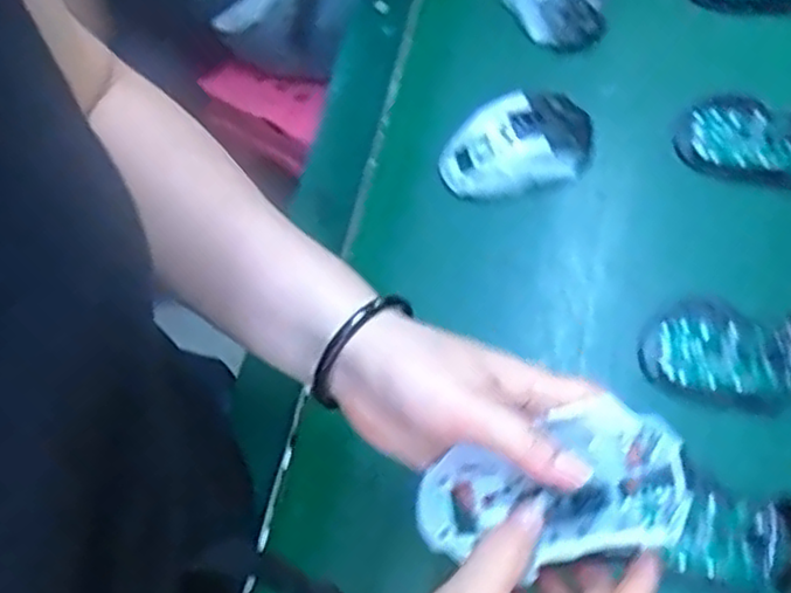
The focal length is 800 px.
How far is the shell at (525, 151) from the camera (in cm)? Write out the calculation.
Opposite edges: (438, 166), (592, 125)
Physical size: about 12.0 cm
Size in the image = sqrt((592 - 438)^2 + (166 - 125)^2) = 159 px
Distance from the camera = focal length * physical size / size in the image = 800 * 12.0 / 159 = 60.4 cm
